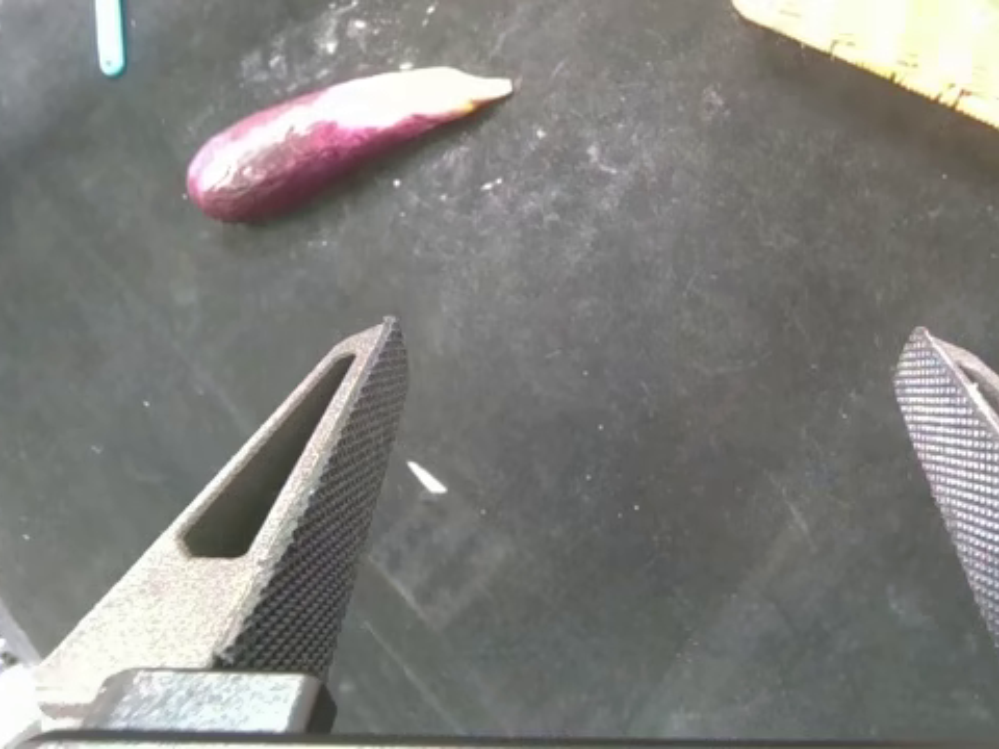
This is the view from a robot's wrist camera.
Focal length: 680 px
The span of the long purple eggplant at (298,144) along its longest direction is 15.0 cm.
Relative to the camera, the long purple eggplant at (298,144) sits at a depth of 33.5 cm.
